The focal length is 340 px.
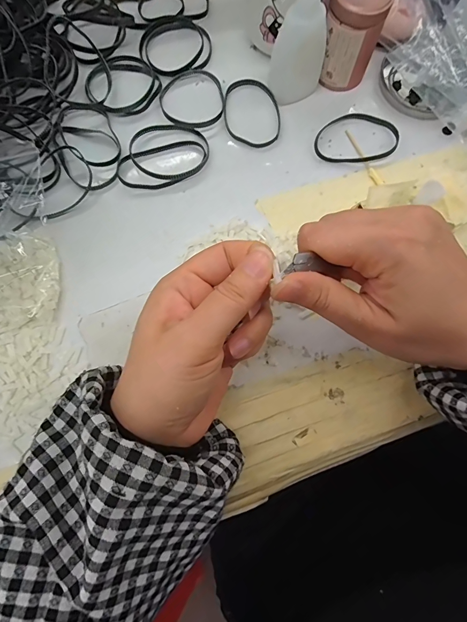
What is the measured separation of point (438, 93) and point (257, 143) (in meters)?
0.155

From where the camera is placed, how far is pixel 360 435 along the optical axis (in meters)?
0.231

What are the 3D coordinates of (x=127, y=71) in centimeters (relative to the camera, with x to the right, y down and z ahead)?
(-9.4, -21.2, 30.1)

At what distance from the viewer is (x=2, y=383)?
237 millimetres

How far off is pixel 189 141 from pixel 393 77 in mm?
191

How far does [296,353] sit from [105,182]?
0.204 metres

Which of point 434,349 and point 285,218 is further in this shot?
point 285,218

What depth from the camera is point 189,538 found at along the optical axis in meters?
0.178

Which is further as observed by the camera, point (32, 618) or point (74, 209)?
point (74, 209)

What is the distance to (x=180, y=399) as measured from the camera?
15.4 cm

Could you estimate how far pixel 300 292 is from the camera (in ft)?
0.547

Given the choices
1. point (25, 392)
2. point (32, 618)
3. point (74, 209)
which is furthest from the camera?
point (74, 209)

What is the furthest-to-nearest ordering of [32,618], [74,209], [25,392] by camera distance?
1. [74,209]
2. [25,392]
3. [32,618]

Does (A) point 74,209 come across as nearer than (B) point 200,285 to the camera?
No

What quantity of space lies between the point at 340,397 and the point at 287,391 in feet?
0.121

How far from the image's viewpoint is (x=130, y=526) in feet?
0.485

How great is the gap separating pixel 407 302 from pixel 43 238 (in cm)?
25.4

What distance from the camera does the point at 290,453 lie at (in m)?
0.226

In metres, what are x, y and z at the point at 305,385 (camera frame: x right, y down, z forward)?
(0.051, 0.052, 0.239)

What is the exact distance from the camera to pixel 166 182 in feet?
0.896

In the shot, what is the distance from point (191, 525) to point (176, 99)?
1.051 ft

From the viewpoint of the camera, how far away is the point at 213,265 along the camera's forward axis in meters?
0.186

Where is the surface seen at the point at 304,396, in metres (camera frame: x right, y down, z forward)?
(0.050, 0.060, 0.237)
